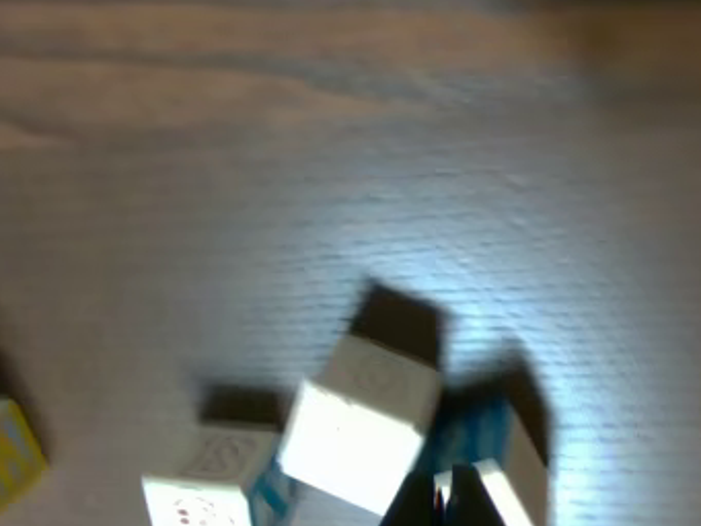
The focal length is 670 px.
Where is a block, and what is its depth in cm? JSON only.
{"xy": [364, 405], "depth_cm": 15.9}
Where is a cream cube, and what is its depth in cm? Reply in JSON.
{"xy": [218, 504], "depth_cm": 18.0}
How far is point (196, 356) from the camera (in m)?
0.20
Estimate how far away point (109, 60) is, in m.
0.17
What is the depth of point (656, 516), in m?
0.19
